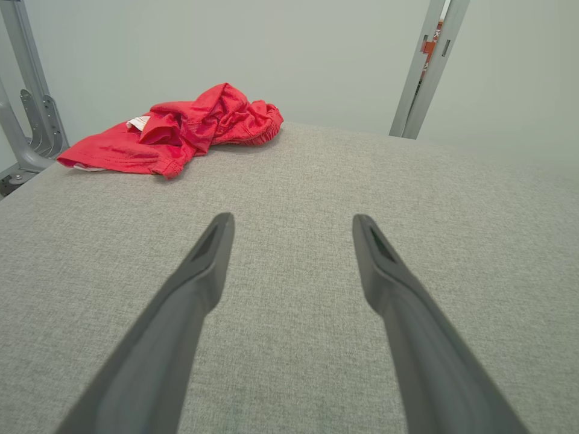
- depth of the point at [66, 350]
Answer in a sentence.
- It's roughly 6.7 inches from the lens.
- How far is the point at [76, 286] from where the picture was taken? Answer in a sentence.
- It's about 7.8 inches away.
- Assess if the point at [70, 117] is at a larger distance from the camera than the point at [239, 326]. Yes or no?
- yes
